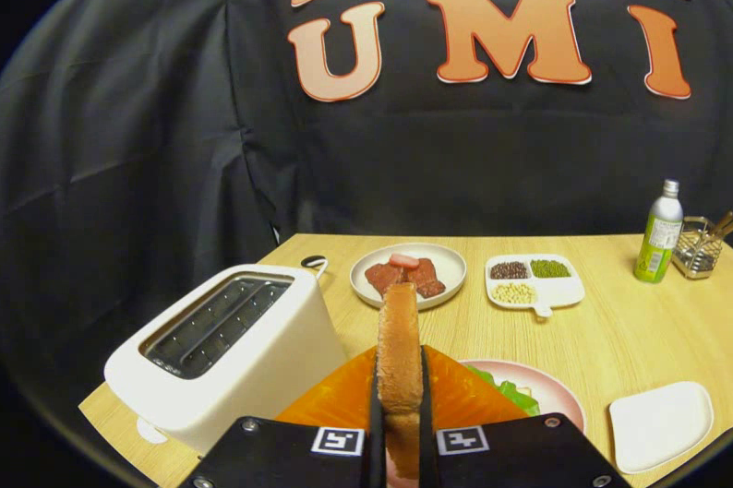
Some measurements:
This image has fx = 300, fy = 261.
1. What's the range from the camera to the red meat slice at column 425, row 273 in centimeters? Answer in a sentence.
It's 53.3 centimetres away.
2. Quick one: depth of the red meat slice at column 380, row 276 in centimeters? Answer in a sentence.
The red meat slice at column 380, row 276 sits about 52.3 centimetres away.
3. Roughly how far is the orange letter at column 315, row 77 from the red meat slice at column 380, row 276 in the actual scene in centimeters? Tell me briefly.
Around 69.3 centimetres.
